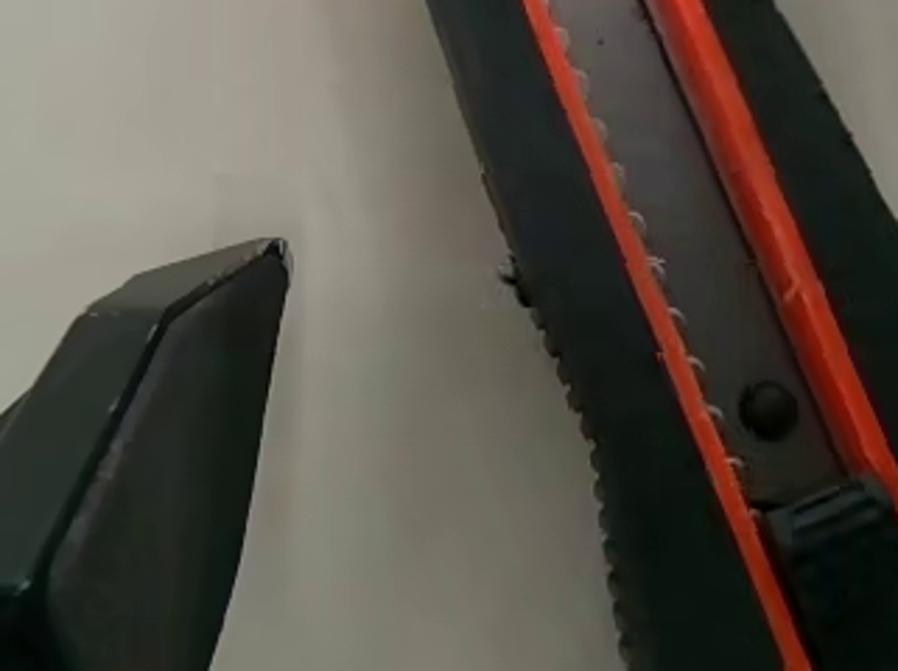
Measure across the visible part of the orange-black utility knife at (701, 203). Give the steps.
Physical size: about 3.2 cm
Endpoints: (514, 259), (860, 157)
Apparent size = sqrt((860 - 514)^2 + (259 - 157)^2) = 361 px
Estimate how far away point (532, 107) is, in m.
0.099
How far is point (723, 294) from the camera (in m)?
0.099
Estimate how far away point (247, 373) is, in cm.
8.9
